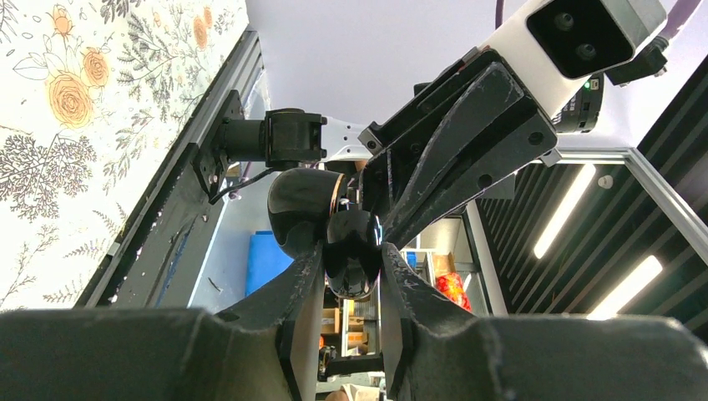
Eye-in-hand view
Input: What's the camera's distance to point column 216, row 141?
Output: 50.6 cm
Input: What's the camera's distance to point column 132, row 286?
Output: 33.2 cm
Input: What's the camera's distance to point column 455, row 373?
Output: 4.5 cm
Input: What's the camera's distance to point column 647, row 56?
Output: 16.1 cm
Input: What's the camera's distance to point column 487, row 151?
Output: 18.7 cm
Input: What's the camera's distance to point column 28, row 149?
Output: 22.8 cm
